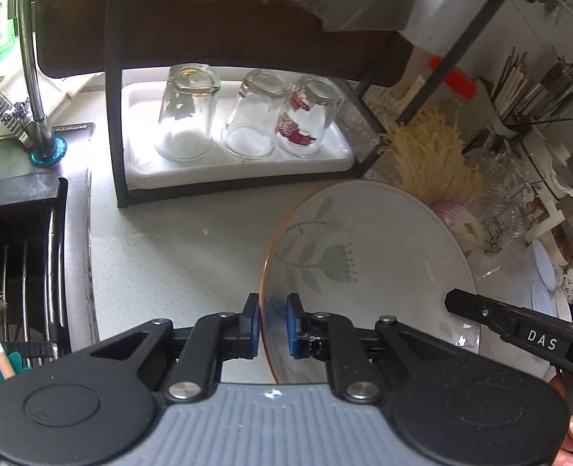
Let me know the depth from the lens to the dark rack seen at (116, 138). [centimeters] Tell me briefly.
Estimated at 17.4cm.
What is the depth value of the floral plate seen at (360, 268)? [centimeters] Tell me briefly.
Around 21.1cm.
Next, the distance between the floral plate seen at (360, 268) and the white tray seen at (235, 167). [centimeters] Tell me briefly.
Estimated: 15.7cm.
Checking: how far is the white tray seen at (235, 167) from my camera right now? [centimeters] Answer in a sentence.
The depth is 28.9cm.
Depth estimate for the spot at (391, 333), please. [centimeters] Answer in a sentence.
I'd estimate 9.1cm.
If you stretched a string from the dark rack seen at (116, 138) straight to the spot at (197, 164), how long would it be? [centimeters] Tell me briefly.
Approximately 10.8cm.
